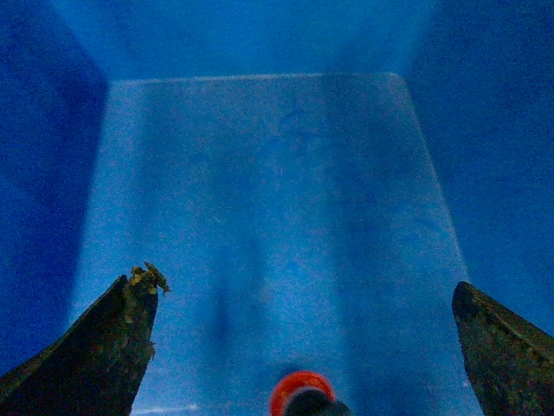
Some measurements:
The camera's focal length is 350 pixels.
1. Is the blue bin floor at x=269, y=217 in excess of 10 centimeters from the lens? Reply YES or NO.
YES
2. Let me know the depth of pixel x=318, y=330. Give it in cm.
25.0 centimeters
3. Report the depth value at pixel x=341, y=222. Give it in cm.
29.0 centimeters
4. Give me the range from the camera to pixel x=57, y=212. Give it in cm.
27.2 centimeters
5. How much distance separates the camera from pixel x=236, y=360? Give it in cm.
24.0 centimeters
